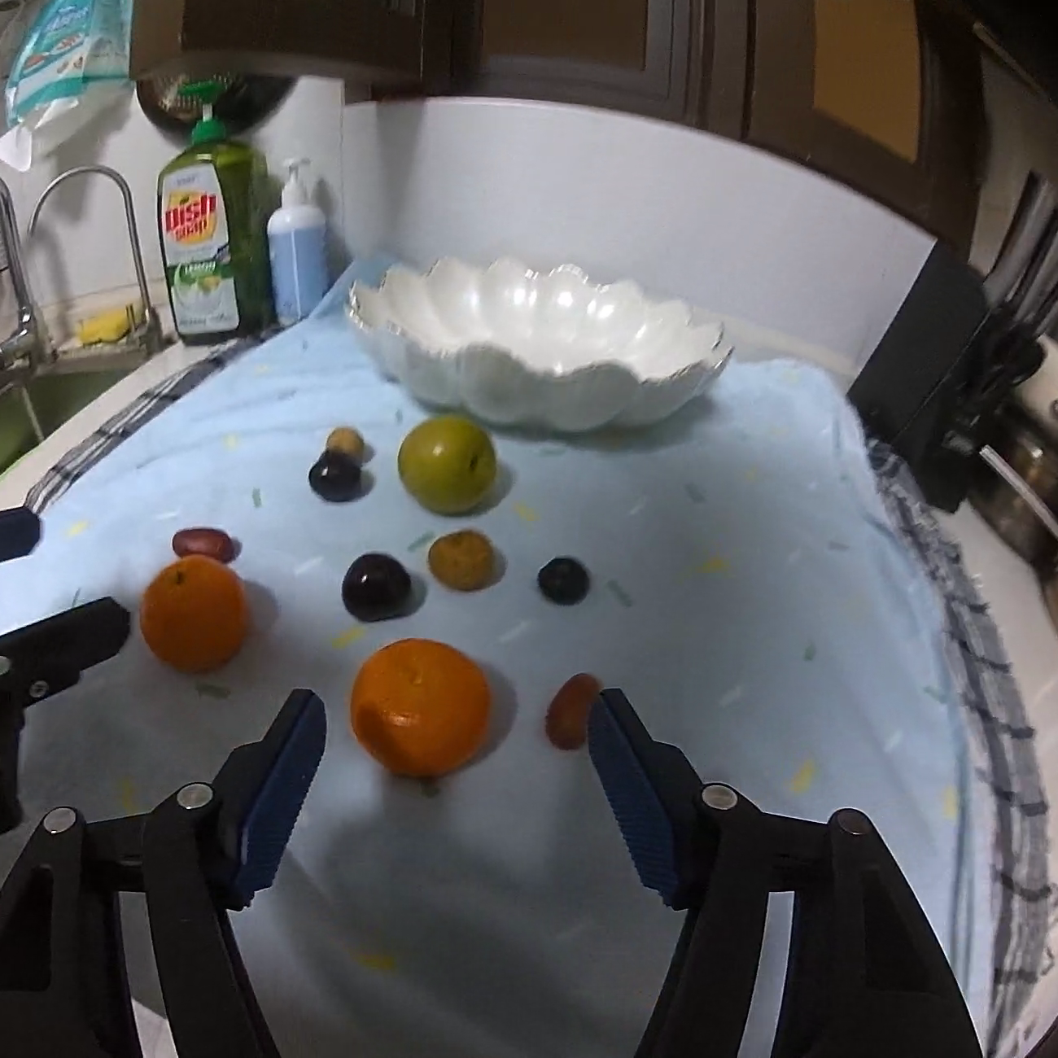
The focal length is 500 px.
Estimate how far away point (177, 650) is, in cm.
16.4
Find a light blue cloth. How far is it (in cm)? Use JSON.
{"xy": [758, 608], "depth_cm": 21.1}
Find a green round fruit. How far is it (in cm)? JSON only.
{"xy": [447, 453], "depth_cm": 22.9}
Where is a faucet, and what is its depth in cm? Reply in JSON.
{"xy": [148, 332], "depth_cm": 46.0}
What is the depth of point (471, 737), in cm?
14.6
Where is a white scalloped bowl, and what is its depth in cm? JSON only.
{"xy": [560, 347], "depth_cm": 41.6}
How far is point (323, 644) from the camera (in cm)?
19.4
